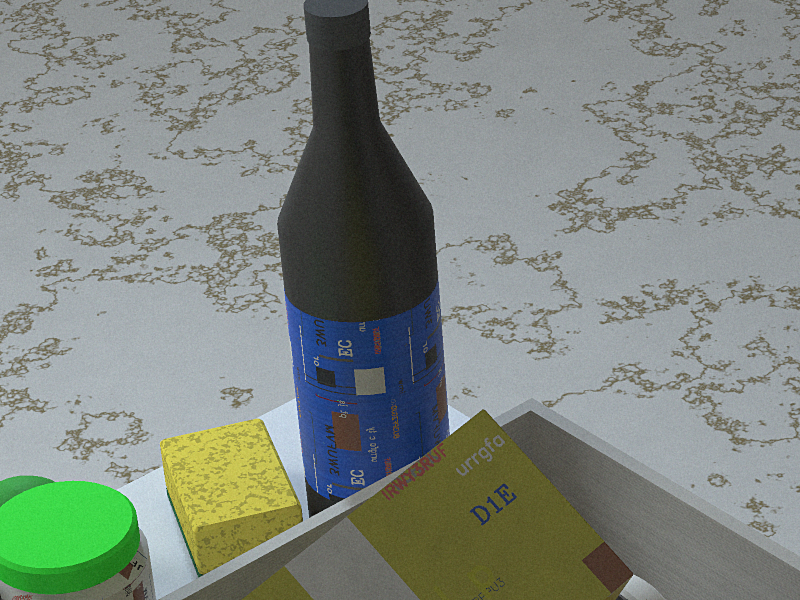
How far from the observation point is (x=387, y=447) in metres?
1.326

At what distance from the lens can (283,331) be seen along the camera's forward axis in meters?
2.877

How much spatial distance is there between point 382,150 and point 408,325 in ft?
0.291

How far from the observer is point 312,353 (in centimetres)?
130.7

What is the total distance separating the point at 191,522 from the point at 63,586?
15.2 cm

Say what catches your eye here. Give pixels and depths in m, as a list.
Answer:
- bottle (358,278): 1.273 m

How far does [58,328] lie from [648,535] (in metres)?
1.683

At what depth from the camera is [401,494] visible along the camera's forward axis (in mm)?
1131

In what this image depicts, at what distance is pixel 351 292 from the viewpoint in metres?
1.278

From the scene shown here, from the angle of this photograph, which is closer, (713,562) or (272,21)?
(713,562)

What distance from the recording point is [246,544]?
1358 mm

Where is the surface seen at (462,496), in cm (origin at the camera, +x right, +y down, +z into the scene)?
(2.6, 8.3, 113.5)

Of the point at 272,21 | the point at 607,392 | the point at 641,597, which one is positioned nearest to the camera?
the point at 641,597

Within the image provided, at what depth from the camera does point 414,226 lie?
4.193ft

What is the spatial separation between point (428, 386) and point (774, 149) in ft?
6.158

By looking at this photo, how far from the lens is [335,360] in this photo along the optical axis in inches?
51.22

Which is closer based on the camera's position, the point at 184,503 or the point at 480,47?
the point at 184,503

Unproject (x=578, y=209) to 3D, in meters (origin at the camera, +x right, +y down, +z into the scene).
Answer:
(0.203, -0.103, 3.052)
